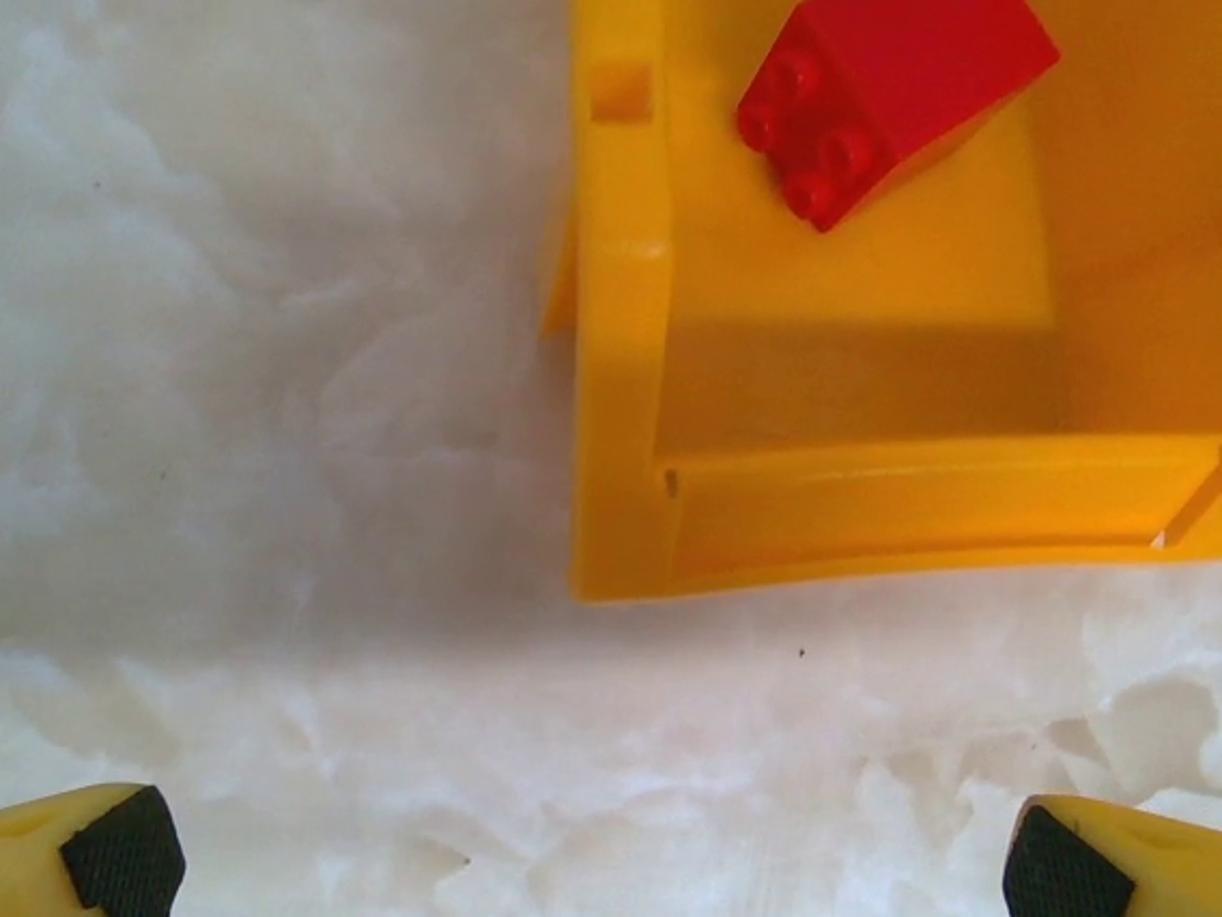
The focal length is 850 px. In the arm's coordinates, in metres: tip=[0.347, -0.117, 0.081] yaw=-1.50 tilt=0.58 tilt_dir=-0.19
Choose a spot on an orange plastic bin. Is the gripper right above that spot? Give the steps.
Orange plastic bin: at (1022, 360)
Spot straight below the gripper: (526, 739)
Gap right in the image ~ 0.103 m
Gap up in the image ~ 0.078 m
Image right, in the arm's axes = (cos(yaw), sin(yaw)) = (cos(-1.50), sin(-1.50)) = (0.071, -0.997)
Image up, in the arm's axes = (-sin(yaw), cos(yaw)) = (0.997, 0.071)
Move = gap right * image right + gap up * image up = 0.103 * (0.071, -0.997) + 0.078 * (0.997, 0.071) = (0.085, -0.097) m
New position = tip + move = (0.347, -0.117) + (0.085, -0.097) = (0.432, -0.214) m
Distance to move = sqrt(0.085**2 + (-0.097)**2) = 0.129 m
Lined up (within 0.02 m)? 0.129 >= 0.02, so no
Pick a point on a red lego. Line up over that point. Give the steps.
Red lego: at (865, 91)
Spot straight below the gripper: (526, 739)
Gap right in the image ~ 0.052 m
Gap up in the image ~ 0.113 m
Image right, in the arm's axes = (cos(yaw), sin(yaw)) = (cos(-1.50), sin(-1.50)) = (0.071, -0.997)
Image up, in the arm's axes = (-sin(yaw), cos(yaw)) = (0.997, 0.071)
Move = gap right * image right + gap up * image up = 0.052 * (0.071, -0.997) + 0.113 * (0.997, 0.071) = (0.116, -0.044) m
New position = tip + move = (0.347, -0.117) + (0.116, -0.044) = (0.463, -0.161) m
Distance to move = sqrt(0.116**2 + (-0.044)**2) = 0.124 m
Lined up before moving (within 0.02 m)? 0.124 >= 0.02, so no
